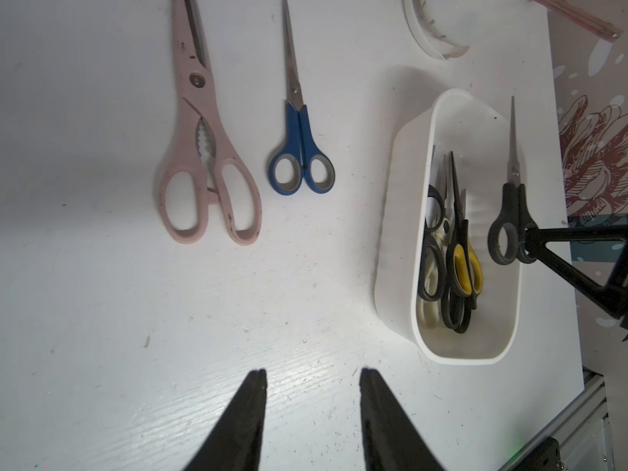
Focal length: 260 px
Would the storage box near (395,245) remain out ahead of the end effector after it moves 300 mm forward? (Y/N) N
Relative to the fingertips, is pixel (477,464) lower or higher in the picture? lower
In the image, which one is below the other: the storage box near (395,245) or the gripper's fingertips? the gripper's fingertips
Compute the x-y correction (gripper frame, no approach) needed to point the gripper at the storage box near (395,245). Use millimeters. 78 mm to the right / 39 mm down
